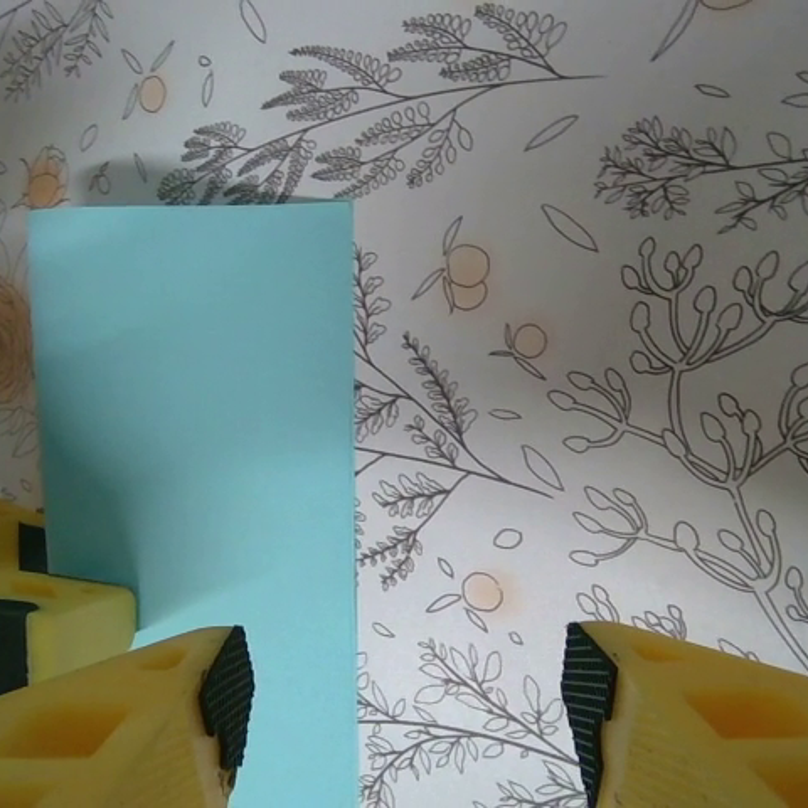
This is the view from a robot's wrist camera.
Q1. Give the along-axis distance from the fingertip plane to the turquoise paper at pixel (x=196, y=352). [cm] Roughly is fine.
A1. ~8 centimetres

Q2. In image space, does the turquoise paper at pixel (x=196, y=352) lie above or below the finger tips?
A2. above

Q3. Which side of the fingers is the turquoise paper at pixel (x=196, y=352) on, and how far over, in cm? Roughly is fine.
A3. left 5 centimetres

